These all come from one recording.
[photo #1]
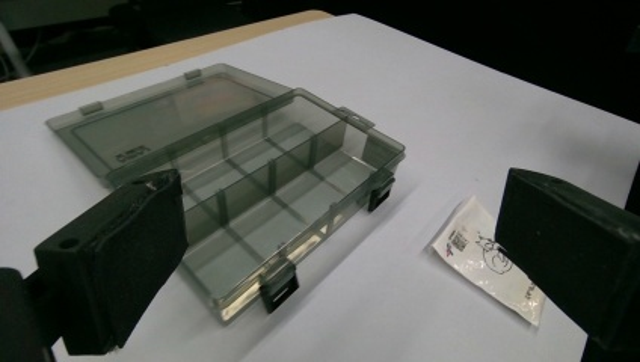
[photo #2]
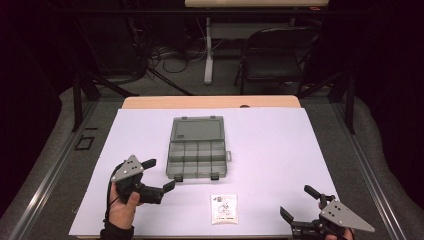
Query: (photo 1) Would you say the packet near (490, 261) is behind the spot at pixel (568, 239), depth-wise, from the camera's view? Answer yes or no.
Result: yes
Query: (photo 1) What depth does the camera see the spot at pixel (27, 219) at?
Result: 9.3 inches
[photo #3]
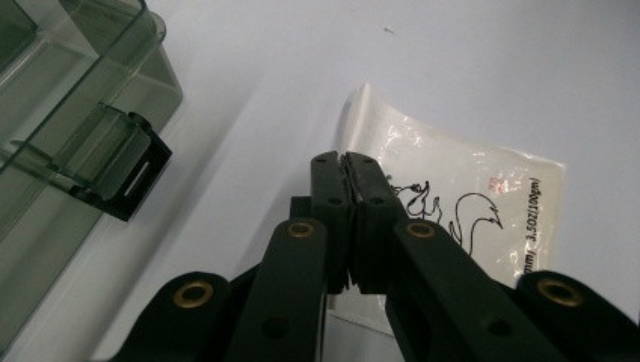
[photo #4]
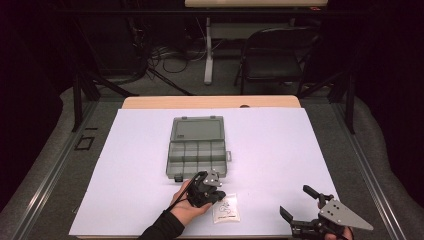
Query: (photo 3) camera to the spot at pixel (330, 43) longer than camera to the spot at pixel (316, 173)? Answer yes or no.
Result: yes
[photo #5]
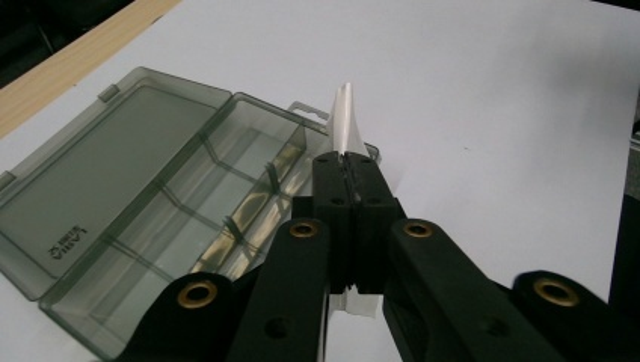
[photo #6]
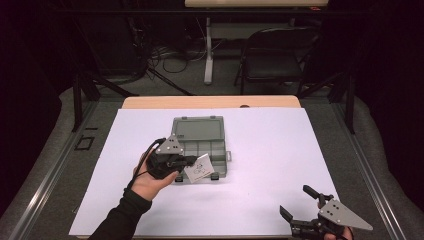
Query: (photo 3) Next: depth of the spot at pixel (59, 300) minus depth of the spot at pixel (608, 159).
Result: -1.5 inches
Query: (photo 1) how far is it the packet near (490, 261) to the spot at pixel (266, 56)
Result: 14.8 inches
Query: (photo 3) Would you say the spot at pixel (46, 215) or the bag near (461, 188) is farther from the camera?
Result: the bag near (461, 188)
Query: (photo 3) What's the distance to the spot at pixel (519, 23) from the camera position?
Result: 6.2 inches
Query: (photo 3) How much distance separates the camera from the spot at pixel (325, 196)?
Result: 2.8 inches
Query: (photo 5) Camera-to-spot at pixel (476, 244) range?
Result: 9.5 inches
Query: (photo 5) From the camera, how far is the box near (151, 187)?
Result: 9.1 inches
